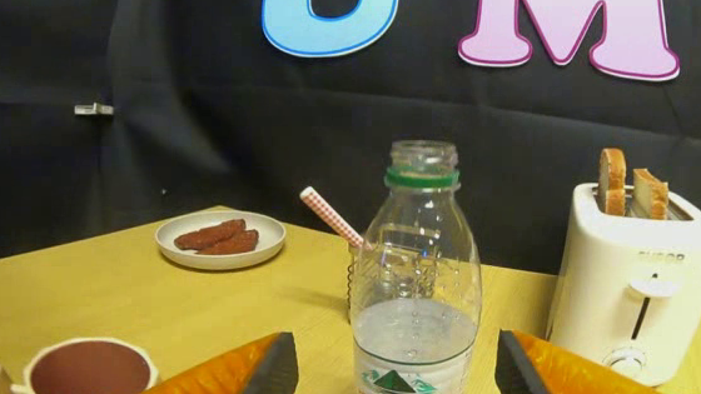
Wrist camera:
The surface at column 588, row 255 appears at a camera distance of 237 mm.
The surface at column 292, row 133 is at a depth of 749 mm.
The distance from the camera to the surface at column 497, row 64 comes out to 547 mm.
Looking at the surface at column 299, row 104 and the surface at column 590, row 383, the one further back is the surface at column 299, row 104.
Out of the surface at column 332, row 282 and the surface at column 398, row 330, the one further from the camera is the surface at column 332, row 282.
